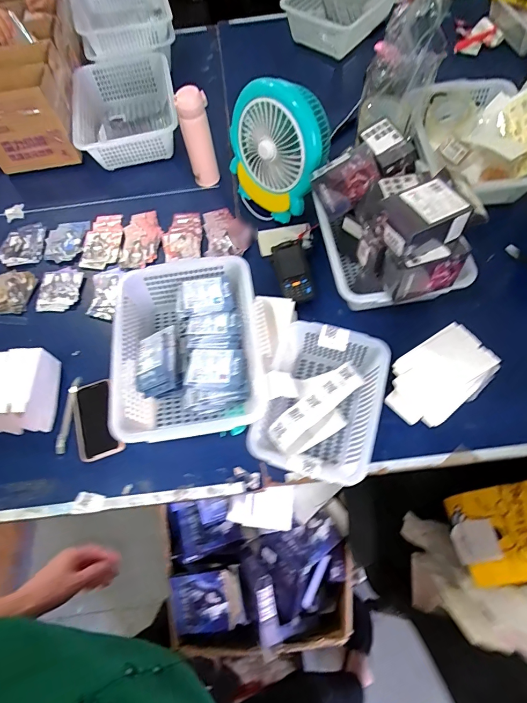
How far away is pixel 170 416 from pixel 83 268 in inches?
18.05

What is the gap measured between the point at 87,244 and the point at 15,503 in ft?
1.989

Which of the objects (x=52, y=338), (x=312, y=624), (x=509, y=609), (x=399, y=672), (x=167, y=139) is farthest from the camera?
(x=399, y=672)

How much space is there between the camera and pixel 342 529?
77.4 centimetres

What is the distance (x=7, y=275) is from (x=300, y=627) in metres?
1.028

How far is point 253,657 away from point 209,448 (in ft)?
2.722

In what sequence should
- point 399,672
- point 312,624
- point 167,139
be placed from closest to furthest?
point 312,624 < point 167,139 < point 399,672

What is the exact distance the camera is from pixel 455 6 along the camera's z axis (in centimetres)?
134.5

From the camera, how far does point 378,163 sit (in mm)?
762

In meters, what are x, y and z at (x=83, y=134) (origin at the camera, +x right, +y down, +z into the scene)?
(-0.511, -0.616, 1.089)

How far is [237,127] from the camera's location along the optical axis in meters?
0.878

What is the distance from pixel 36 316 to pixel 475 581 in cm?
112.2

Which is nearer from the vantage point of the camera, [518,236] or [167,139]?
[518,236]

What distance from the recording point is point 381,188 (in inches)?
27.18

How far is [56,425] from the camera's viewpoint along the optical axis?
76.3 centimetres

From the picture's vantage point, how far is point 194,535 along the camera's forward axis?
31.01 inches

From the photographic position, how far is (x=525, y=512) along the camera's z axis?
0.834 meters

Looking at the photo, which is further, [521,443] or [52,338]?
[52,338]

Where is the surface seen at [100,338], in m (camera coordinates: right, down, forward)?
(-0.361, -0.028, 0.848)

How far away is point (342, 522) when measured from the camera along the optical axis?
0.778 m

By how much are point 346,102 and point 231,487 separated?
1.348 metres

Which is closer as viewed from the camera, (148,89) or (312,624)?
(312,624)

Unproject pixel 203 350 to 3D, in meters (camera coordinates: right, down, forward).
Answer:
(-0.115, -0.002, 0.739)
